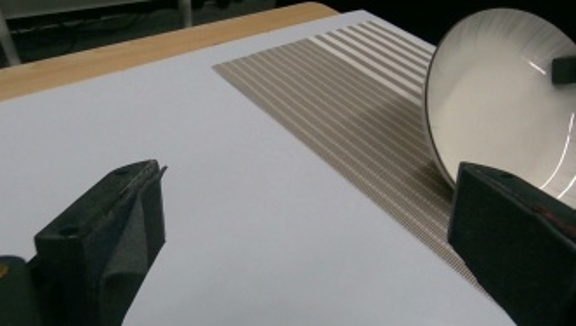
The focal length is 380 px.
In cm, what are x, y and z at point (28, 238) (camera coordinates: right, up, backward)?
(-17.2, -5.0, -24.0)

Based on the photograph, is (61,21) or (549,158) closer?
(549,158)

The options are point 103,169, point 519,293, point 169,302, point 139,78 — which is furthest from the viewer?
point 139,78

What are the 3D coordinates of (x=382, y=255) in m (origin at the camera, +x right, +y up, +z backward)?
(0.067, -0.066, -0.270)

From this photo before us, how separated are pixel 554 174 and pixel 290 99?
0.250 metres

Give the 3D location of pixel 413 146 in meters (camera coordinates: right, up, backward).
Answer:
(0.119, 0.016, -0.364)

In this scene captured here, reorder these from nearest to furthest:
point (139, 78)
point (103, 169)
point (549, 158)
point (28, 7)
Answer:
point (103, 169)
point (549, 158)
point (139, 78)
point (28, 7)

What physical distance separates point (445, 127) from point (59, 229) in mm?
313

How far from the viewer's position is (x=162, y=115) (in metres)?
0.351

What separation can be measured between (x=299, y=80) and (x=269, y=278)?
0.812 feet

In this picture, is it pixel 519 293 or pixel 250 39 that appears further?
pixel 250 39

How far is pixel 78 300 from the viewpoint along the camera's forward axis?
65mm

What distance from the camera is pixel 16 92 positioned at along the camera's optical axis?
0.372 metres

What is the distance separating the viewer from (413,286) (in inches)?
10.02

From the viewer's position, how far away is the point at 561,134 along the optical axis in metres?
0.351

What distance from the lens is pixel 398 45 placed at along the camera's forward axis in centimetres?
52.0

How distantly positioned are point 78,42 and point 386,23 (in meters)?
1.552

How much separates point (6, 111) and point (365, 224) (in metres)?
0.328

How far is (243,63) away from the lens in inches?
17.23

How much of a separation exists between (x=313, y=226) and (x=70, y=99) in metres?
0.261

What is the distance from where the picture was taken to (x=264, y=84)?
0.411 m

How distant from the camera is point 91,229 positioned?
0.064 m

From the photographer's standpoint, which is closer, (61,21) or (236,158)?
(236,158)
